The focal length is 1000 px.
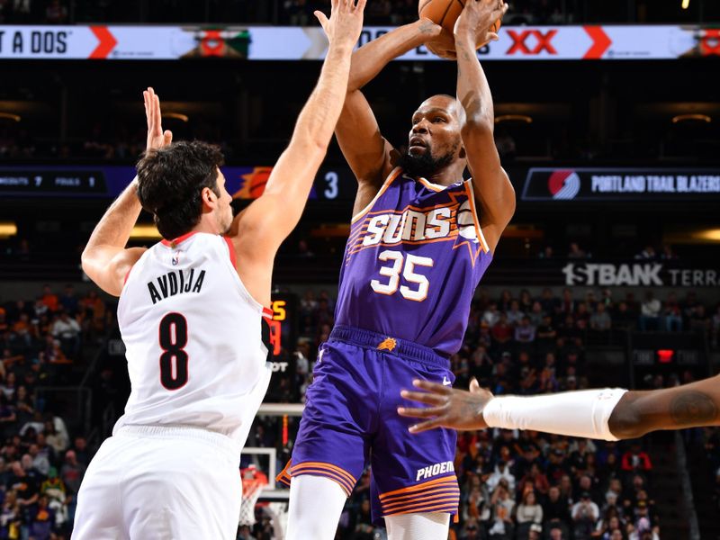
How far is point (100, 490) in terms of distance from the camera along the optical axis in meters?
3.46

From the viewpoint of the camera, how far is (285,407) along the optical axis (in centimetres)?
1013

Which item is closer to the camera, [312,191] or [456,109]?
[456,109]

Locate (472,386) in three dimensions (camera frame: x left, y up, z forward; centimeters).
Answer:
(-42, -44, 375)

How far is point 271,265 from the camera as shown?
383 centimetres

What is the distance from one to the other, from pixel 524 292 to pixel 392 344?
17449 millimetres

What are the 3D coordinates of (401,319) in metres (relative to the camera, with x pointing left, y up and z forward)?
(-0.20, -0.24, 4.79)

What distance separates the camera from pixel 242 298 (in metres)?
3.67

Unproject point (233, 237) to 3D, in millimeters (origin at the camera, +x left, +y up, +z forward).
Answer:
(477, 124, 3762)

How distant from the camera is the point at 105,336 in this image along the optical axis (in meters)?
22.0

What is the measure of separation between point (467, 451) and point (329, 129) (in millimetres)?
13364

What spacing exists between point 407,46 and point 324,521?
2470 millimetres

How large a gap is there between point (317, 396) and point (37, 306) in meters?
19.1

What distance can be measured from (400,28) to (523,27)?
60.9 feet

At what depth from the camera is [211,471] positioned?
350 cm

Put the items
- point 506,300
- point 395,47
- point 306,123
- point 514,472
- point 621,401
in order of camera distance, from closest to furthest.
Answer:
point 621,401, point 306,123, point 395,47, point 514,472, point 506,300

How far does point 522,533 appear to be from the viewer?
1482cm

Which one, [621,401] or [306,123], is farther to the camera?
[306,123]

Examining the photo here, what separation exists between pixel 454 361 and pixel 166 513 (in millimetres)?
16304

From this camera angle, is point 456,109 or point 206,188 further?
point 456,109

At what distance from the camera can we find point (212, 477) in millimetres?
3494

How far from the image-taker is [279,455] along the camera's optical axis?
1102 cm

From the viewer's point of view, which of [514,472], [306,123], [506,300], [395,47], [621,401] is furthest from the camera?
[506,300]
